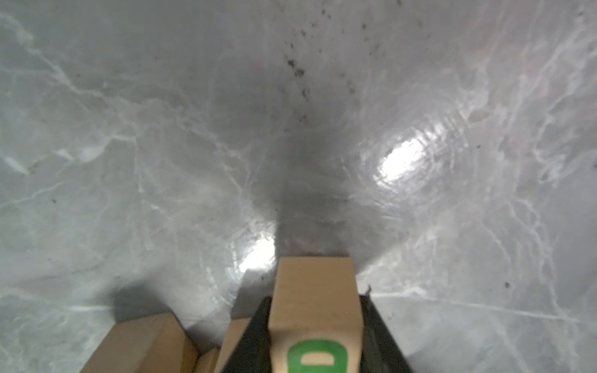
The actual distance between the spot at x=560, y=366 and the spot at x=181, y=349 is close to 19 centimetres.
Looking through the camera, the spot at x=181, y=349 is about 12 centimetres away.
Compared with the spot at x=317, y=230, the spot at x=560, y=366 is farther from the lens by 3 centimetres.
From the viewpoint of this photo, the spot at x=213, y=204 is 10 centimetres away.
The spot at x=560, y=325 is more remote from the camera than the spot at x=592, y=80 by 5 centimetres.
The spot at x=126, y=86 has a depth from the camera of 8 centimetres.
